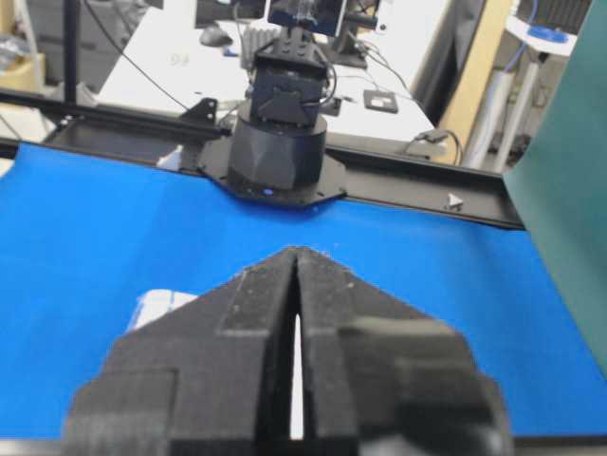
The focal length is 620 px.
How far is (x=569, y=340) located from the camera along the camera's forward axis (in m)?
0.650

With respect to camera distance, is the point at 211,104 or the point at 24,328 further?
the point at 211,104

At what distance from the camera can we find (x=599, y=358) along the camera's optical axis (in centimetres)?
62.1

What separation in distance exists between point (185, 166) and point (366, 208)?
25.7 cm

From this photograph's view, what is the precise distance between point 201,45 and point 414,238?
2.775 feet

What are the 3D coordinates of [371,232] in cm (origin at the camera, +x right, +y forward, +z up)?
(9.1, 78.0, 0.6)

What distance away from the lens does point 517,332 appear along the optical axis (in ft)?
2.117

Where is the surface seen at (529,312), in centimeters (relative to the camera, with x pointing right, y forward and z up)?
(25.5, 68.3, -8.3)

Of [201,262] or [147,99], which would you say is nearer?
[201,262]

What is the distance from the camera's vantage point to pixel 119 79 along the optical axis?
1.126 m

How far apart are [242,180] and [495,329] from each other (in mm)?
366

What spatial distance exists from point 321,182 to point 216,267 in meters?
0.244

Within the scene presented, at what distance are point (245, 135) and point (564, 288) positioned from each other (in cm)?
42.6

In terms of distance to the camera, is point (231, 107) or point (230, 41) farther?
point (230, 41)

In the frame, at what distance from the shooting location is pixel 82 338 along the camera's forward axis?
530mm

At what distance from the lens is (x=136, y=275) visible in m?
0.620

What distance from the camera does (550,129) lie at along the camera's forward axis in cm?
78.7

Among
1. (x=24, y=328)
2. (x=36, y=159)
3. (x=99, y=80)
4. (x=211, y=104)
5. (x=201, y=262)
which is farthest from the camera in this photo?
(x=99, y=80)

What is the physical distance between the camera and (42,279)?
1.940ft

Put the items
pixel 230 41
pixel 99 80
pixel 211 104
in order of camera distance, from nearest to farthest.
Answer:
pixel 211 104, pixel 230 41, pixel 99 80

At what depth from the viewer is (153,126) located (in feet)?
3.128

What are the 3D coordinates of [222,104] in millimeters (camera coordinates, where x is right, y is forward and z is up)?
(-136, 1088, 235)

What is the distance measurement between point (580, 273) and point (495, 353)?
160 mm
